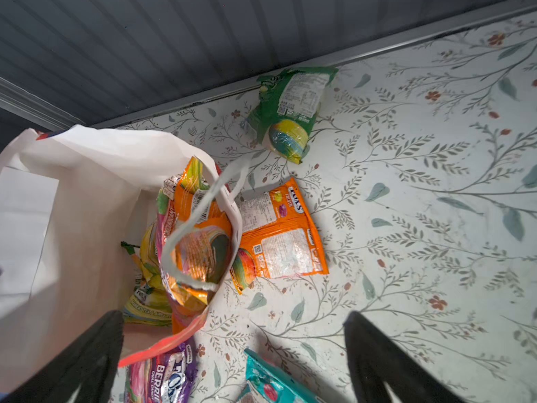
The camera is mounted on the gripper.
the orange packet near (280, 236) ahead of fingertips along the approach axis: 204 millimeters.
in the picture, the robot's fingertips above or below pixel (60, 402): Above.
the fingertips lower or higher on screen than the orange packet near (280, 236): Lower.
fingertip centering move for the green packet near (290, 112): Right: 80 millimeters, up: 34 millimeters.
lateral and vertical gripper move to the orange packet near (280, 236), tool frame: Right: 60 millimeters, down: 109 millimeters.
